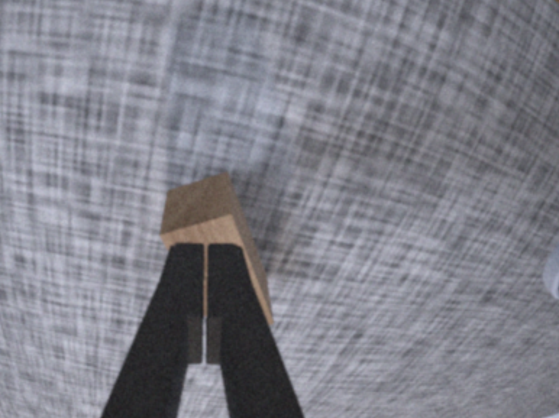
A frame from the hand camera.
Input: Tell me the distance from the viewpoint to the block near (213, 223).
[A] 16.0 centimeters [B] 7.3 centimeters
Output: [A] 16.0 centimeters
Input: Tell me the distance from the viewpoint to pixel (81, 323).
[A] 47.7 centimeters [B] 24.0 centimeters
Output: [B] 24.0 centimeters
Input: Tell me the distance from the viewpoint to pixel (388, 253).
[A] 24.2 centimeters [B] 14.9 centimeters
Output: [A] 24.2 centimeters
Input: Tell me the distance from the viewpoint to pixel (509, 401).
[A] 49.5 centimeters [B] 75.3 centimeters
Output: [A] 49.5 centimeters
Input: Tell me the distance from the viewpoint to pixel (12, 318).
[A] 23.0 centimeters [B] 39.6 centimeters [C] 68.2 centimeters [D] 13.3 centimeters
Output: [A] 23.0 centimeters
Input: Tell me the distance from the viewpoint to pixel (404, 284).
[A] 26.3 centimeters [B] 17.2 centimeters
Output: [A] 26.3 centimeters
